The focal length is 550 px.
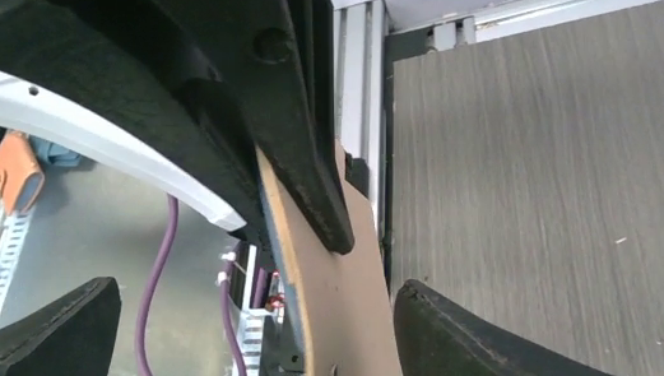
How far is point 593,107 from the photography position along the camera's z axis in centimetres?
48.2

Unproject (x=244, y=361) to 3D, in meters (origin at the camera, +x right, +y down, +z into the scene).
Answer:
(-0.077, 0.152, 0.469)

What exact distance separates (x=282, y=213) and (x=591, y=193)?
1.230 ft

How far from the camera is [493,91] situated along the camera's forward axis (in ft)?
1.721

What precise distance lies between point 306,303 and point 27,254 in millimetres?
647

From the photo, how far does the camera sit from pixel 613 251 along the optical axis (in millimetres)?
419

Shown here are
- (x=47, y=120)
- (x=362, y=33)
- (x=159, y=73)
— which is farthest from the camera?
(x=362, y=33)

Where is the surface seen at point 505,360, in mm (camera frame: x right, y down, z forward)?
(27, 27, 90)

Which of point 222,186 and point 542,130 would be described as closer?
point 222,186

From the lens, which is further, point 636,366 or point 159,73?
point 636,366

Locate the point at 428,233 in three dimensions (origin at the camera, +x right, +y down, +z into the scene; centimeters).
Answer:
(8.0, 3.9, 47.6)

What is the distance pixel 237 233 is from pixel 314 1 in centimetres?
27.5

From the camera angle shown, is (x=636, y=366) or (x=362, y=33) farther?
(x=362, y=33)

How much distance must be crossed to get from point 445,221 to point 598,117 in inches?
5.73

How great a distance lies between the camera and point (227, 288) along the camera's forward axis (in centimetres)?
51.1

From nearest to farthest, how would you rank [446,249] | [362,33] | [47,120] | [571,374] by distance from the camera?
[571,374]
[47,120]
[446,249]
[362,33]

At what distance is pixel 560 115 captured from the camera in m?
0.489

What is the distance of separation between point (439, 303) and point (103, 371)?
8.1cm

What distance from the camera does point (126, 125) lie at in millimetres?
119

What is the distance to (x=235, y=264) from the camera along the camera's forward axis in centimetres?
52.4

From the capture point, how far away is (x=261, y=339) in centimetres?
46.9

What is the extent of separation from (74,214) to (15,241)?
0.313 feet

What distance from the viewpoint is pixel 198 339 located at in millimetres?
500
